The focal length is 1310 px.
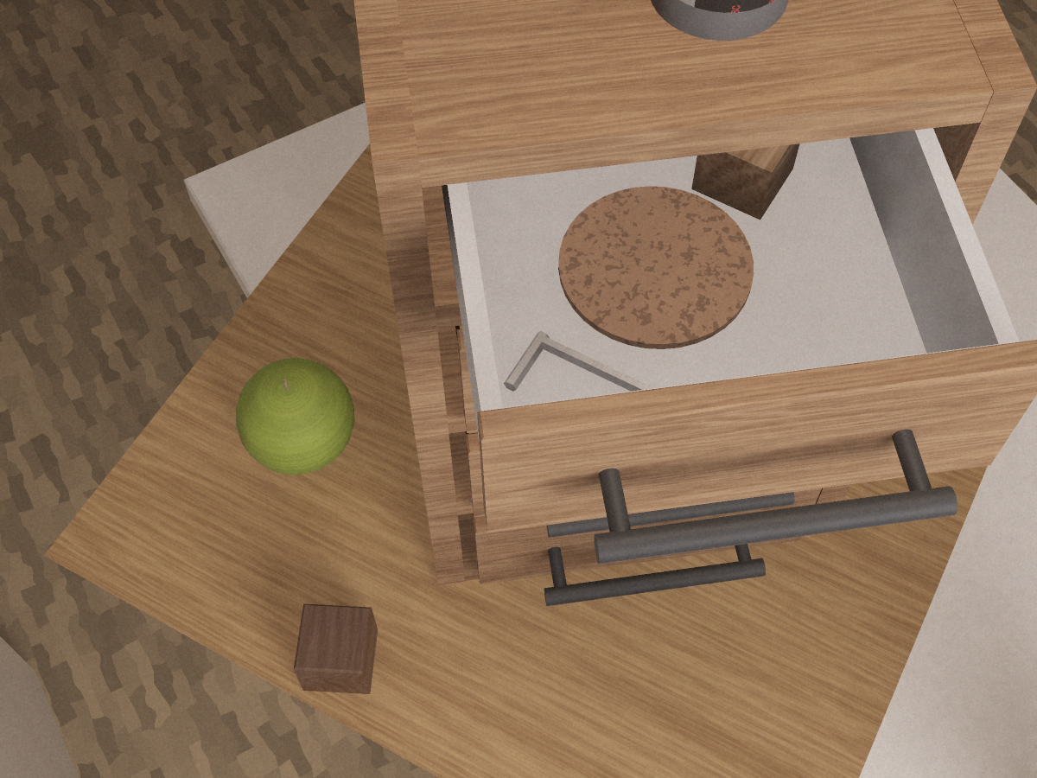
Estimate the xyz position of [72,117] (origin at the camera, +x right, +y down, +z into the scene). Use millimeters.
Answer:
(-678, -412, 1992)

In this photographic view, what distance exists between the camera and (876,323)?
57.6cm

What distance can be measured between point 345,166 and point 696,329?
0.539 m

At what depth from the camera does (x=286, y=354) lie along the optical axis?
950 mm

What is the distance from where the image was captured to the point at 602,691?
0.821 metres

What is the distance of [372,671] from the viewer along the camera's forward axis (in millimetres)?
823

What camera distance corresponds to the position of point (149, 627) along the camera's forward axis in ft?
5.169

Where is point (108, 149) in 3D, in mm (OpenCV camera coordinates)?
(-613, -357, 1959)

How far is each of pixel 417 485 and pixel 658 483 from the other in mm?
405

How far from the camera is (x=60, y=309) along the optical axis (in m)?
1.812

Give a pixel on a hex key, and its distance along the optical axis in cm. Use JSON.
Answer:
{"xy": [571, 357], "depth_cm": 56.2}

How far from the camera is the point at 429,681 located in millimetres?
825

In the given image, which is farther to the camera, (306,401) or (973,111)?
(306,401)

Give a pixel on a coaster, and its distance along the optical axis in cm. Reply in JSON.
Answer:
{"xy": [656, 267], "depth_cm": 58.7}

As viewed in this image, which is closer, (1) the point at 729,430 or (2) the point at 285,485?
(1) the point at 729,430

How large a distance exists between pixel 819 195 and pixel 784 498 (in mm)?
177

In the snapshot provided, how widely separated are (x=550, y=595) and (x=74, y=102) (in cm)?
151.6

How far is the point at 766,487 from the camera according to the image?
0.527 metres
